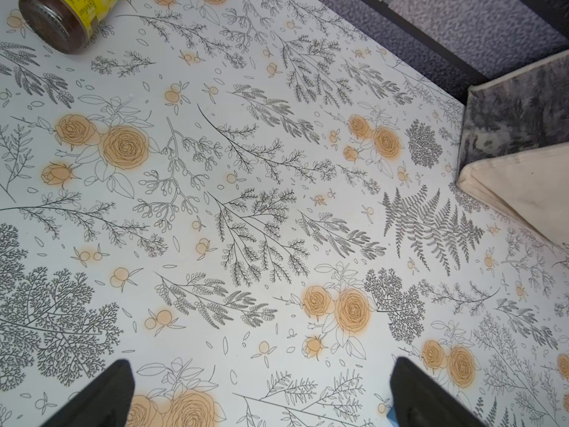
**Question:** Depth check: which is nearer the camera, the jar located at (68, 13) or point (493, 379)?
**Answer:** the jar located at (68, 13)

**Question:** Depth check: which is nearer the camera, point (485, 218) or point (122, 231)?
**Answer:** point (122, 231)

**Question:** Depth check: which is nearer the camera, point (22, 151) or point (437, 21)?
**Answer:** point (22, 151)

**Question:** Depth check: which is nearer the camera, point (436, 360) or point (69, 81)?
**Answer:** point (69, 81)

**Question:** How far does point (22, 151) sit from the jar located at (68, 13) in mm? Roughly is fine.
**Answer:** 106 mm

